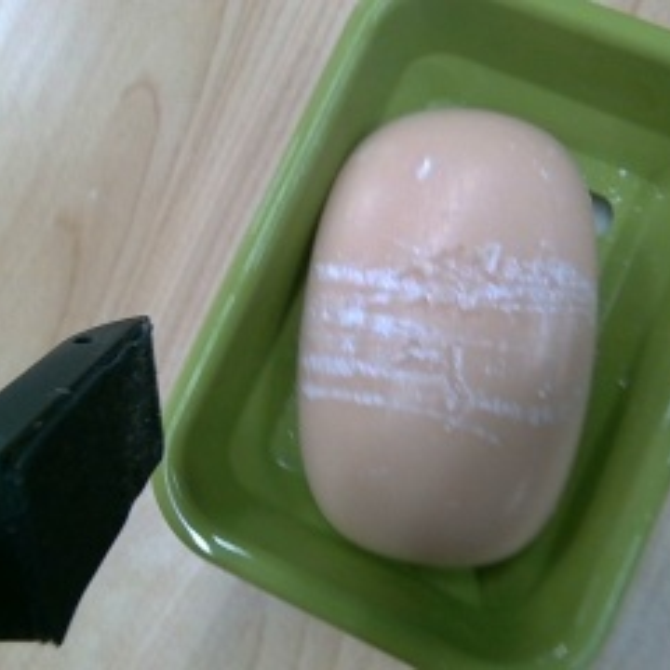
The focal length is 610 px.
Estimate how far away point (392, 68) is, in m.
0.135
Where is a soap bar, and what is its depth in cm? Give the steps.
Pixel: (450, 328)
Opposite edges: (427, 561), (468, 111)
Apparent size = sqrt((468 - 427)^2 + (561 - 111)^2) = 452 px
Actual size ≈ 8.9 cm
Distance from the camera = focal length * actual size / apparent size = 610 * 8.9 / 452 = 12.0 cm
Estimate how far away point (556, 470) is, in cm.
11.3
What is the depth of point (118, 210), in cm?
16.2
